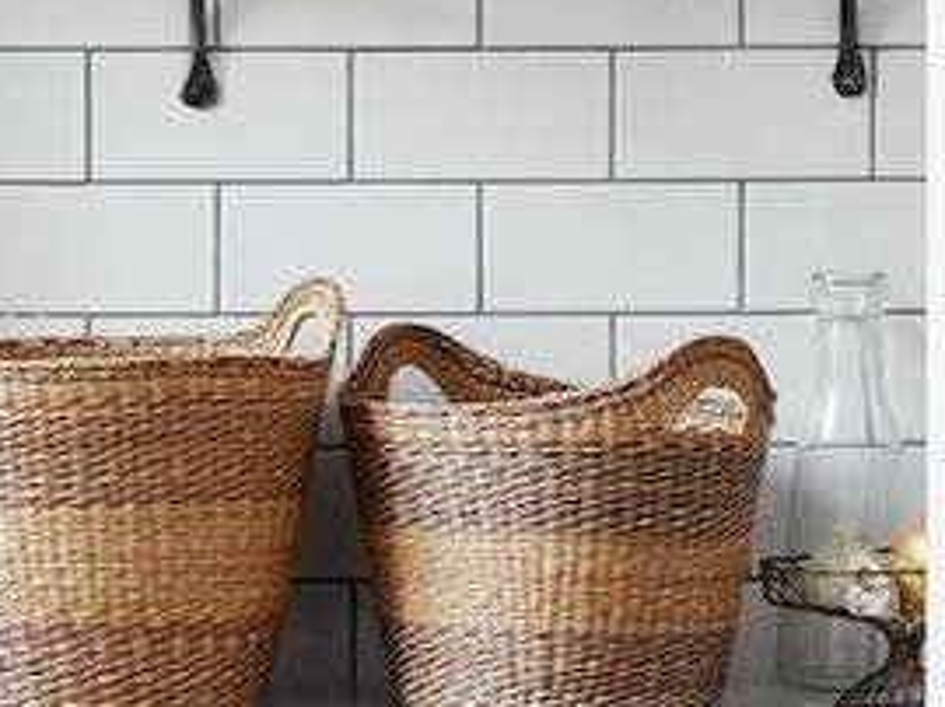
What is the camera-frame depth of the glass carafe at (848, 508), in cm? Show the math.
Edge pixels: (860, 272), (842, 691)
Actual size parallel to the image plane ≈ 28.5 cm
Size in the image = √((860 - 842)² + (691 - 272)²) = 419 px
Focal length ≈ 3640 px
Depth = focal length · actual size / size in the image = 3640 · 28.5 / 419 = 247.6 cm
